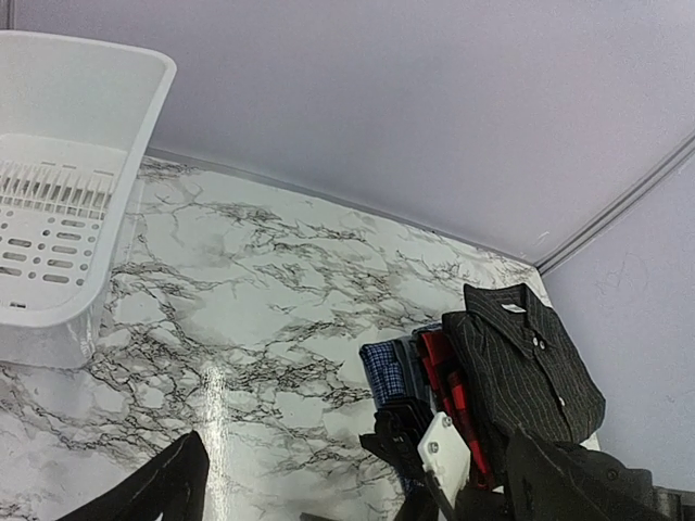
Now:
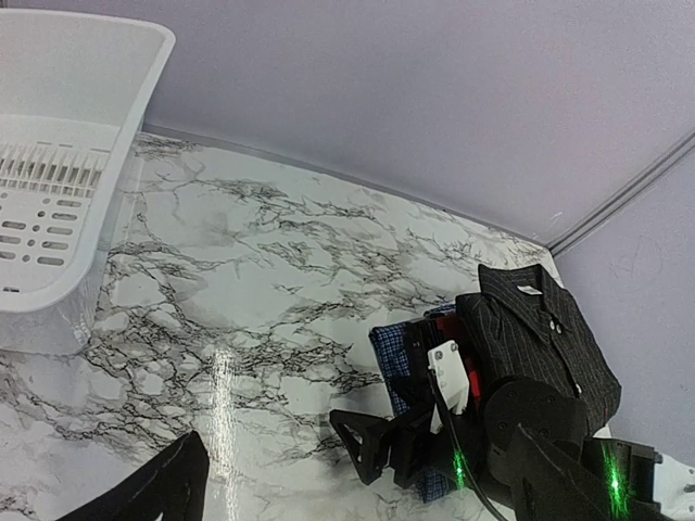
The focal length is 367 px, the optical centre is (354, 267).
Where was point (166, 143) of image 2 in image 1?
[165, 166]
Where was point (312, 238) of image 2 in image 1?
[305, 260]
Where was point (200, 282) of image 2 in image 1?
[198, 302]
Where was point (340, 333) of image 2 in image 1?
[332, 351]
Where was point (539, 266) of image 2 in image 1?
[523, 285]
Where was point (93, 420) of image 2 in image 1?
[97, 431]
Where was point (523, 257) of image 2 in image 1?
[511, 276]
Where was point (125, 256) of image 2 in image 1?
[127, 276]
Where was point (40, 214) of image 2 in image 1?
[45, 233]
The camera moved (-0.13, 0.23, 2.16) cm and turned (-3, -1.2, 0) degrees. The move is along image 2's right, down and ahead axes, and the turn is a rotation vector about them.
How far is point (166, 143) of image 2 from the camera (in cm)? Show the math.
In image 1: (165, 166)
Lens distortion: too large to triangulate
Depth by eye: about 44.4 cm
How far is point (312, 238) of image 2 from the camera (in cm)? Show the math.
In image 1: (305, 260)
Lens distortion: small
Corrected for the turn = (305, 260) rotated by (3, 1.2, 0) degrees = (313, 241)
Parallax in y = 241 - 238 = 3 px, too small to triangulate
Depth by eye: about 47.9 cm
